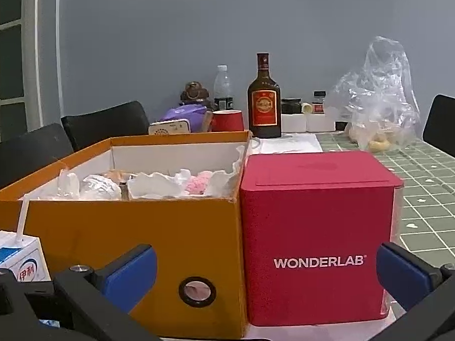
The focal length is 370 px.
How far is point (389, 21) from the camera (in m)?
1.16
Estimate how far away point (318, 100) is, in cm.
119.1
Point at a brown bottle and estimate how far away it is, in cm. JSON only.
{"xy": [263, 92], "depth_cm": 105.1}
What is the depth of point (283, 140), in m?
1.05
